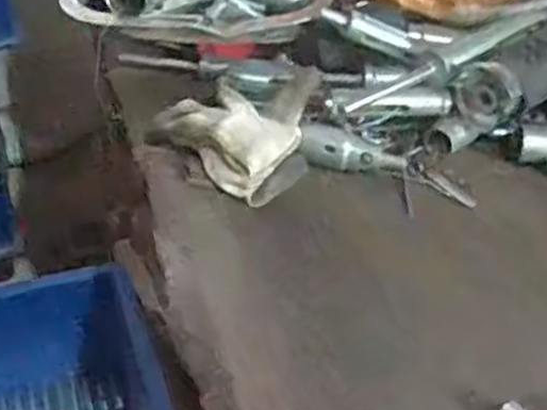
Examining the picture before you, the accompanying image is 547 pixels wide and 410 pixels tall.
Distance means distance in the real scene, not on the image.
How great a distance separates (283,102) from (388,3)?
0.436ft

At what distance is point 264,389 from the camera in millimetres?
375

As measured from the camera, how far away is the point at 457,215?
0.49 metres

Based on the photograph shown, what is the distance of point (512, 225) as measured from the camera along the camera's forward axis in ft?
1.61

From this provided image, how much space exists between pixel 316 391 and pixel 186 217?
0.424 feet

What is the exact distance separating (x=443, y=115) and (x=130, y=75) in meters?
0.22

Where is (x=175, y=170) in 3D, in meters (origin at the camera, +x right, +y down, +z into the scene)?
(-0.060, -0.021, 0.475)

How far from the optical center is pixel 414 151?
51.7 cm

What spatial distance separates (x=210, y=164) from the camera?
466 mm

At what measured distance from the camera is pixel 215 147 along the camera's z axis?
1.533ft

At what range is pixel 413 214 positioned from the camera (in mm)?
484

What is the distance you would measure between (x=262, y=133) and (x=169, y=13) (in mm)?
129

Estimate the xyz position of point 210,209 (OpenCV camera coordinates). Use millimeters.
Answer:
(-37, 2, 458)

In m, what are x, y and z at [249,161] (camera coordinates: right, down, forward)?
(-0.014, -0.025, 0.452)

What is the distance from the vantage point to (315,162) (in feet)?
1.60

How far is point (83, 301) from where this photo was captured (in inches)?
26.17

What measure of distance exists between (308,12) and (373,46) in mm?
48
